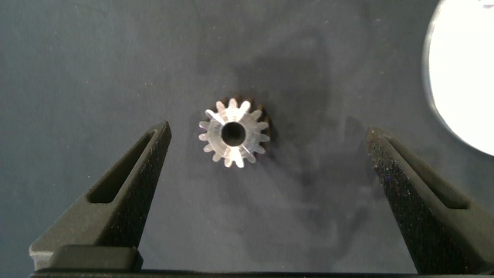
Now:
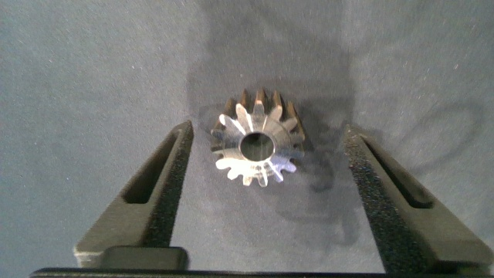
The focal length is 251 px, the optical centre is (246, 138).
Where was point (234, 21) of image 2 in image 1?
[216, 45]
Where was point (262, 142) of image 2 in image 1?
[239, 132]
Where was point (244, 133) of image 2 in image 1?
[223, 123]
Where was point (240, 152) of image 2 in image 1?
[221, 139]
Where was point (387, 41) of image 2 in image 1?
[329, 54]
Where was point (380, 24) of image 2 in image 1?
[322, 42]
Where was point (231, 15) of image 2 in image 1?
[214, 42]
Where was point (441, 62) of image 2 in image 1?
[373, 68]
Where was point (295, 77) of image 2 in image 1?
[264, 84]
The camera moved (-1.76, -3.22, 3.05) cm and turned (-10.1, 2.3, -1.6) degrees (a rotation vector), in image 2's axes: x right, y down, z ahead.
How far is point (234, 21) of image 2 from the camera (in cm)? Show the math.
Match in image 1: (216, 45)
Lens distortion: small
Without the rotation = (216, 45) rotated by (10.1, -2.3, 1.6) degrees = (206, -11)
Parallax in y = -11 − 21 = -32 px
Pixels from centre = -11 − 138 = -149 px
Depth = (focal length × move down − pixels from centre × move ahead) / parallax = (251 × (-3.22) − (-149) × 3.05) / (-32) = (-808.22 − (-454.45)) / (-32) = -353.77 / (-32) = 11.1 cm
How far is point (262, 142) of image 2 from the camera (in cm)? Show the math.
Match in image 1: (239, 132)
Lens distortion: small
Without the rotation = (239, 132) rotated by (10.1, -2.3, 1.6) degrees = (229, 87)
Parallax in y = 87 − 142 = -55 px
Pixels from centre = 87 − 138 = -51 px
Depth = (focal length × move down − pixels from centre × move ahead) / parallax = (251 × (-3.22) − (-51) × 3.05) / (-55) = (-808.22 − (-155.55)) / (-55) = -652.67 / (-55) = 11.9 cm
